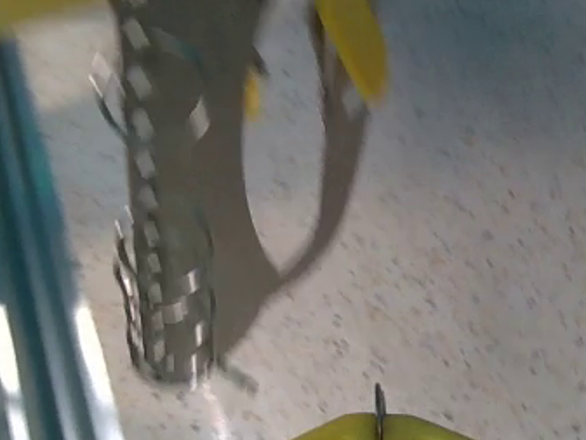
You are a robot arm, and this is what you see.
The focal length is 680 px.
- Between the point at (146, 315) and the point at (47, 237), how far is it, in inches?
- 9.2 inches.
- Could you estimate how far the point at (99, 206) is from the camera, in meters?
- 0.380 meters.
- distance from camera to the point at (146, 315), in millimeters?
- 178 millimeters.
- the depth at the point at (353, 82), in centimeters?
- 17.1 centimeters.
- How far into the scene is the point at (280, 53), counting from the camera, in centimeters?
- 37.3 centimeters.
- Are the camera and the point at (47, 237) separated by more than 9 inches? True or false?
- True.
